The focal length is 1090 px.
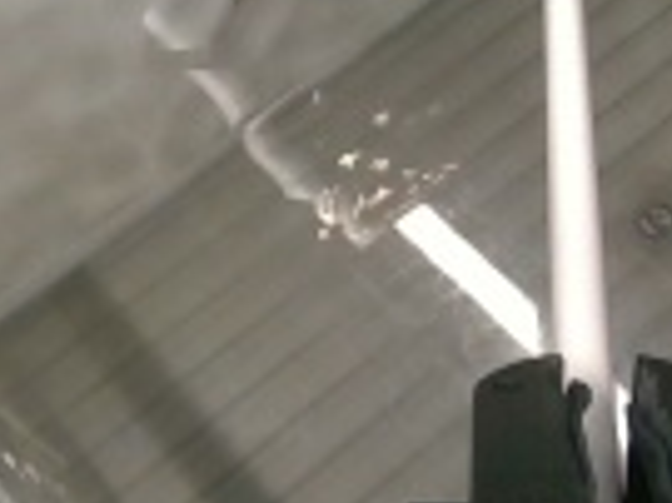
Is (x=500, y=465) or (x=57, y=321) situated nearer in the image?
(x=500, y=465)

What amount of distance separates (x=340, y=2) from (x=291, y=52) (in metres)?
0.014

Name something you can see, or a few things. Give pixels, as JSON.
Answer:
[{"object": "thin white stick", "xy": [569, 141]}]

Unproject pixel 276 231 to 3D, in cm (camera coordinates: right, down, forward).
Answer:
(-1.1, -0.4, 22.4)

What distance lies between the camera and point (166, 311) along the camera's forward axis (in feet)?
0.722

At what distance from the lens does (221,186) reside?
0.231 m

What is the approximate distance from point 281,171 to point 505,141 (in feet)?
0.153

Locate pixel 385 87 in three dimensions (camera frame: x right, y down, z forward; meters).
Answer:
(0.011, -0.035, 0.236)

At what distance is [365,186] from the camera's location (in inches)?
8.87

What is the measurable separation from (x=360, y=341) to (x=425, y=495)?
0.034m

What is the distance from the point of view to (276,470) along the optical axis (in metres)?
0.200

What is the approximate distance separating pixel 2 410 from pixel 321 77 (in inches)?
3.70

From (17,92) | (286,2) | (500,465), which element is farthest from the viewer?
(286,2)

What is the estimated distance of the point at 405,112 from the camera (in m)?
0.232

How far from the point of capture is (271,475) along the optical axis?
0.199m

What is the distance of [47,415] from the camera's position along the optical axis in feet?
0.704

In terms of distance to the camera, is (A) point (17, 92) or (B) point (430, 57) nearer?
(A) point (17, 92)

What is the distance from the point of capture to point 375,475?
0.640 ft
